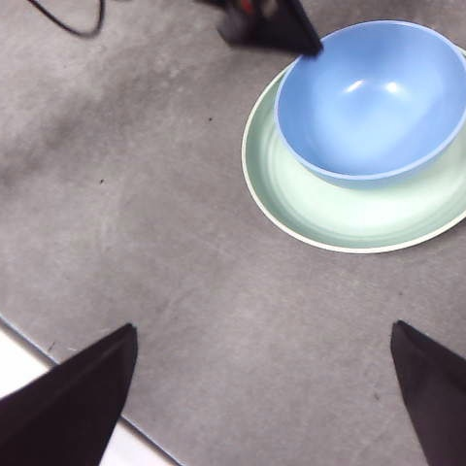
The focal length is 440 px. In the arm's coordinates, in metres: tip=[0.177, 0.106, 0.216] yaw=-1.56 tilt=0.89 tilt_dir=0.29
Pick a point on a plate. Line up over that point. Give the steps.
Plate: at (360, 220)
Going straight down, the gripper lands at: (358, 406)
Offset right in the image ~ 0.014 m
Offset up in the image ~ 0.130 m
Image right, in the arm's axes = (cos(yaw), sin(yaw)) = (cos(-1.56), sin(-1.56)) = (0.011, -1.000)
Image up, in the arm's axes = (-sin(yaw), cos(yaw)) = (1.000, 0.011)
Move = offset right * image right + offset up * image up = 0.014 * (0.011, -1.000) + 0.130 * (1.000, 0.011) = (0.130, -0.013) m
New position = tip + move = (0.177, 0.106) + (0.130, -0.013) = (0.307, 0.093) m
Length of the move = sqrt(0.130**2 + (-0.013)**2) = 0.131 m
Lined up already (within 0.02 m)? 0.131 >= 0.02, so no
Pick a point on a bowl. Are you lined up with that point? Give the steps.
Bowl: at (369, 109)
Going straight down, the gripper lands at: (358, 406)
Offset right in the image ~ 0.032 m
Offset up in the image ~ 0.233 m
Image right, in the arm's axes = (cos(yaw), sin(yaw)) = (cos(-1.56), sin(-1.56)) = (0.011, -1.000)
Image up, in the arm's axes = (-sin(yaw), cos(yaw)) = (1.000, 0.011)
Move = offset right * image right + offset up * image up = 0.032 * (0.011, -1.000) + 0.233 * (1.000, 0.011) = (0.233, -0.029) m
New position = tip + move = (0.177, 0.106) + (0.233, -0.029) = (0.410, 0.077) m
Length of the move = sqrt(0.233**2 + (-0.029)**2) = 0.235 m
Lined up (within 0.02 m)? 0.235 >= 0.02, so no
